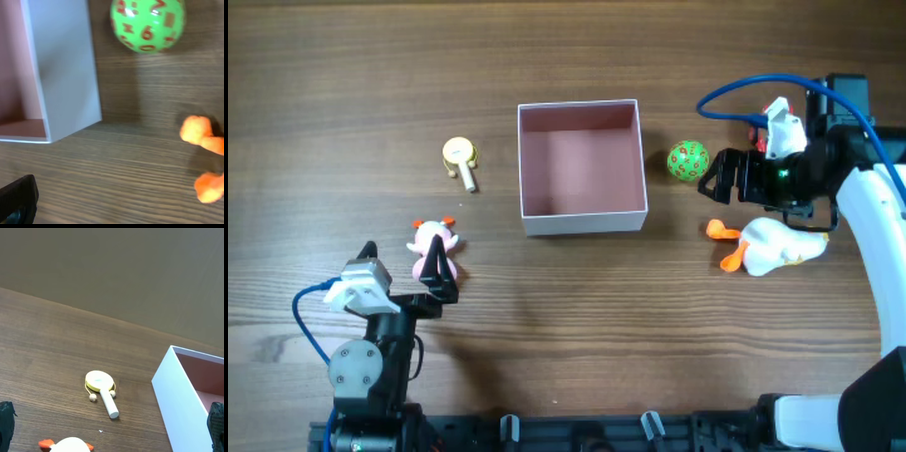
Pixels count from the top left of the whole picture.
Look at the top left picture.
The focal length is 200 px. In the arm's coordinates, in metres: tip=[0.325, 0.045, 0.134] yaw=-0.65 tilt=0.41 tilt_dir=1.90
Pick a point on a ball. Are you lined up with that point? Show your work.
Ball: at (147, 25)
Spot straight below the gripper: (182, 118)
Gap right in the image ≈ -0.024 m
Gap up in the image ≈ 0.087 m
Image right, in the arm's axes = (cos(yaw), sin(yaw)) = (cos(-0.65), sin(-0.65)) = (0.796, -0.605)
Image up, in the arm's axes = (-sin(yaw), cos(yaw)) = (0.605, 0.796)
Move = gap right × image right + gap up × image up = -0.024 × (0.796, -0.605) + 0.087 × (0.605, 0.796) = (0.034, 0.084) m
Target = tip + move = (0.325, 0.045) + (0.034, 0.084) = (0.359, 0.129) m
Length of the move = √(0.034² + 0.084²) = 0.091 m
Lined up (within 0.02 m)? 0.091 ≥ 0.02, so no
